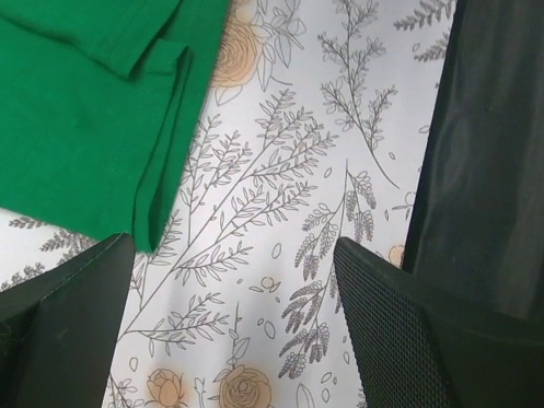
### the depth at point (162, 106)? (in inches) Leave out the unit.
8.3

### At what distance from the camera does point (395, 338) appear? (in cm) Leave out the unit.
9.5

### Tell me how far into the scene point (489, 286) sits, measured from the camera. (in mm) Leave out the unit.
225

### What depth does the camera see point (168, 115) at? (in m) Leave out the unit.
0.212

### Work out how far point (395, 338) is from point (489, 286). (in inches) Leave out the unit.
6.1

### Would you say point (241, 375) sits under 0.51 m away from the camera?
yes

